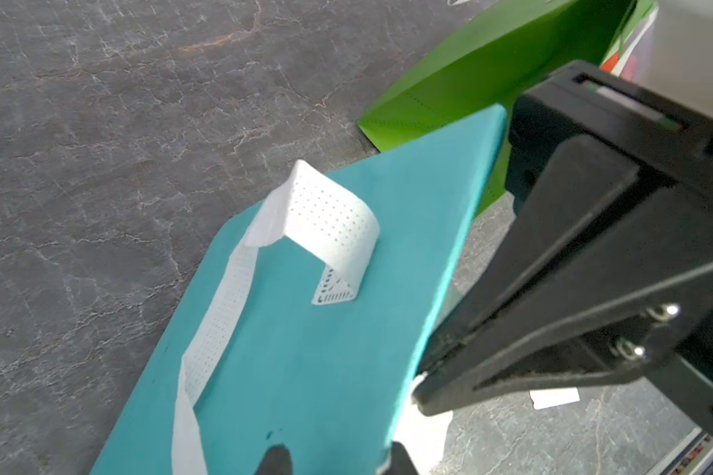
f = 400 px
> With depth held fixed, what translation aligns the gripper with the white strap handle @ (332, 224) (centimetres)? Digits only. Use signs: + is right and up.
[+0.2, +3.8]
